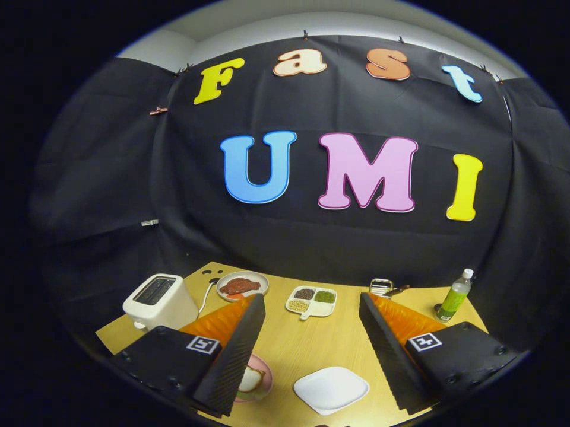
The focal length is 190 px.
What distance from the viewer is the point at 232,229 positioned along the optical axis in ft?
2.82

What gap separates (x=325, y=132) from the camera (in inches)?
24.52

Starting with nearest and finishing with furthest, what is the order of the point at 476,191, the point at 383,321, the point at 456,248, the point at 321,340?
1. the point at 383,321
2. the point at 321,340
3. the point at 476,191
4. the point at 456,248

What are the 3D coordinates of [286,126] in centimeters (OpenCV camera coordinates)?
(-0.5, -37.4, 66.5)

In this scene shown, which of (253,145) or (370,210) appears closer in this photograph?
(370,210)

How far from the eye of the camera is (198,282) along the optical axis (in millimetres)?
715

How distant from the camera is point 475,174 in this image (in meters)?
0.45

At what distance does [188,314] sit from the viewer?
446mm

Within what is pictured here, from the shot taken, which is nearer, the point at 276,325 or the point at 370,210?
the point at 276,325

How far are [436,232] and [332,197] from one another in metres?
0.42

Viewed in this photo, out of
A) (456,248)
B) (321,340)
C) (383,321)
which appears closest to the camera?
(383,321)

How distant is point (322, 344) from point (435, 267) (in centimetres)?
56.3

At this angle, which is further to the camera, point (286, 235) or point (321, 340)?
point (286, 235)

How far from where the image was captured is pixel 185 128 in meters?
0.84

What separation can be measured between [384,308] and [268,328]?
0.49 m

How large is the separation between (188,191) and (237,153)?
0.36 meters

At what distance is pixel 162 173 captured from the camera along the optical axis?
94.0cm

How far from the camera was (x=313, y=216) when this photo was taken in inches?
27.83

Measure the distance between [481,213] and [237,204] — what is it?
3.369 feet

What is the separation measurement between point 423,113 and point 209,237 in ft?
3.72

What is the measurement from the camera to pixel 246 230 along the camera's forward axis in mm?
833

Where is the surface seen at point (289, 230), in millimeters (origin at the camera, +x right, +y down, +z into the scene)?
(16, 75, 756)

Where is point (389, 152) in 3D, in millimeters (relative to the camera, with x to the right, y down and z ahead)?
(343, -243, 561)
